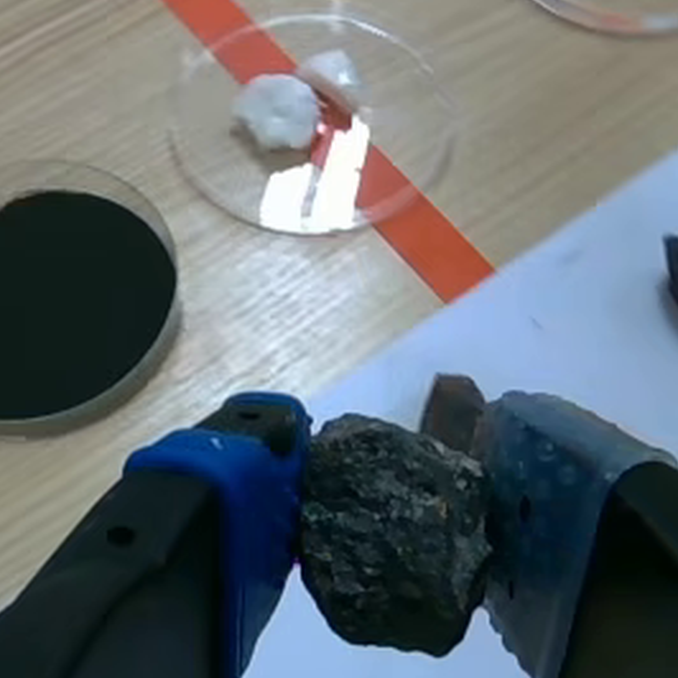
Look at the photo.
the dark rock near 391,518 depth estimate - 0.130 meters.
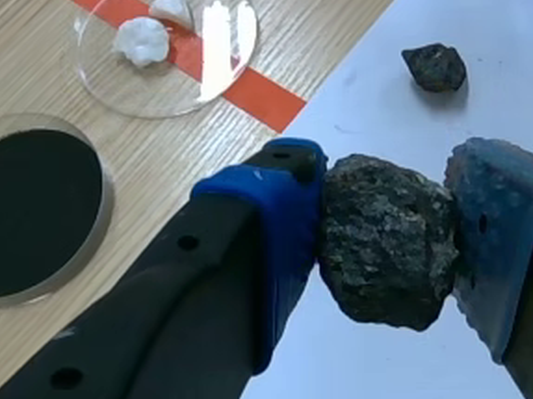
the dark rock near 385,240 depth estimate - 0.128 meters.
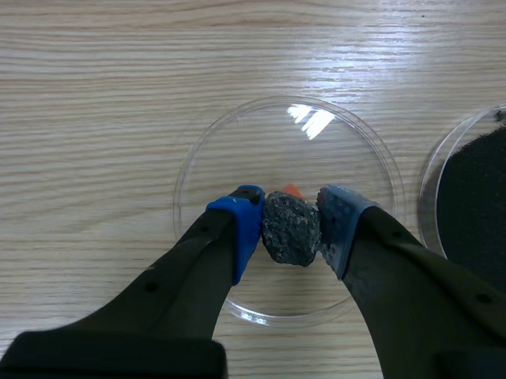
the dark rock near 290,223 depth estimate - 0.129 meters.
